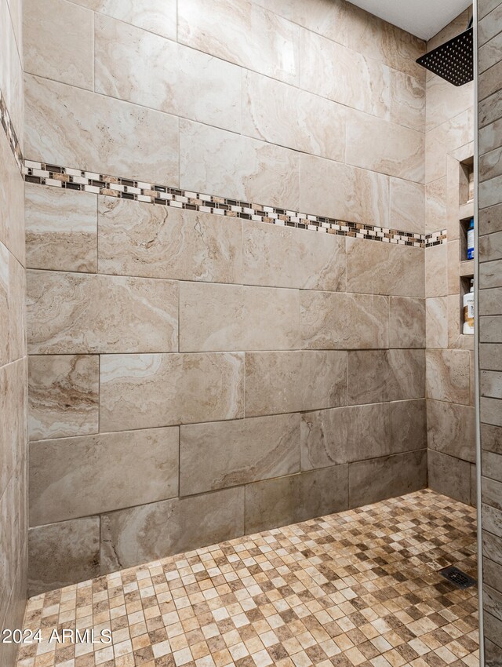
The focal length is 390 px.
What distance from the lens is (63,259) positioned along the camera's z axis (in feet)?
4.49

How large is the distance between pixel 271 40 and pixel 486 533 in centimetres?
204

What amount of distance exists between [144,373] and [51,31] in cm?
125

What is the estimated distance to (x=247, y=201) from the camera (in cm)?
170

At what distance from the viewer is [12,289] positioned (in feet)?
3.45

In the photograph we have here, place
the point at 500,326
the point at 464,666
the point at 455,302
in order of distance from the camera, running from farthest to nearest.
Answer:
the point at 455,302 → the point at 464,666 → the point at 500,326

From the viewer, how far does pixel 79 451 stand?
1.40m

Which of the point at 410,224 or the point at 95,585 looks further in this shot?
the point at 410,224

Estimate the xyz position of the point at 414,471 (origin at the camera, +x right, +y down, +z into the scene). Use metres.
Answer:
(0.93, 0.78, 2.19)

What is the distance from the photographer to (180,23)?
1553mm

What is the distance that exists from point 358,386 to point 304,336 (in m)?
0.43

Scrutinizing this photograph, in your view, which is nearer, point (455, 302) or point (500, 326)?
point (500, 326)

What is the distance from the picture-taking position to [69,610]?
1248 mm

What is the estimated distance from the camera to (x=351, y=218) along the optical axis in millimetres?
1977

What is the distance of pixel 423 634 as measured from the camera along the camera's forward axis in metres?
1.15

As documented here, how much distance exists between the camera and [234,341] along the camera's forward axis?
1670mm

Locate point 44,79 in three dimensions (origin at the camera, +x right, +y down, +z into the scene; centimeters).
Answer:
(-71, -87, 133)

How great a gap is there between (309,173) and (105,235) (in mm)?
1006

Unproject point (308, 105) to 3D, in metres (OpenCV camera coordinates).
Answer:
(0.28, -1.09, 1.85)

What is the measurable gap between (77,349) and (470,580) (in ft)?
5.41

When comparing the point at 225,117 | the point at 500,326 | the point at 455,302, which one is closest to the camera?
the point at 500,326

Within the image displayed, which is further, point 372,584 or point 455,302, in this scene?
point 455,302

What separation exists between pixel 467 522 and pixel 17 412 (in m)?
1.95
